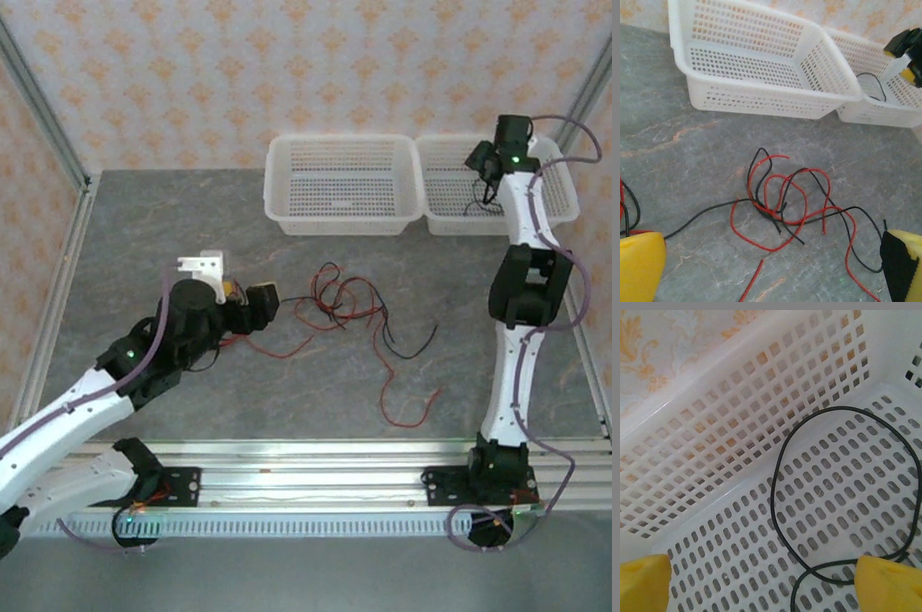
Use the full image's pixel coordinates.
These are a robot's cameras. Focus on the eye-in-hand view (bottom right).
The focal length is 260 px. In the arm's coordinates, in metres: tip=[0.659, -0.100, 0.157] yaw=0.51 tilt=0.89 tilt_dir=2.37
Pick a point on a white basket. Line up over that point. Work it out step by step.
White basket: at (714, 424)
Spot straight below the gripper: (816, 571)
Offset right in the image ~ -0.056 m
Offset up in the image ~ 0.100 m
Image right, in the arm's axes = (cos(yaw), sin(yaw)) = (cos(0.51), sin(0.51)) = (0.873, 0.488)
Image up, in the arm's axes = (-sin(yaw), cos(yaw)) = (-0.488, 0.873)
Move = offset right * image right + offset up * image up = -0.056 * (0.873, 0.488) + 0.100 * (-0.488, 0.873) = (-0.098, 0.060) m
Goal = tip + move = (0.659, -0.100) + (-0.098, 0.060) = (0.561, -0.040) m
Length of the move = sqrt((-0.098)**2 + 0.060**2) = 0.115 m
Lined up before the move (within 0.02 m)? 0.115 >= 0.02, so no
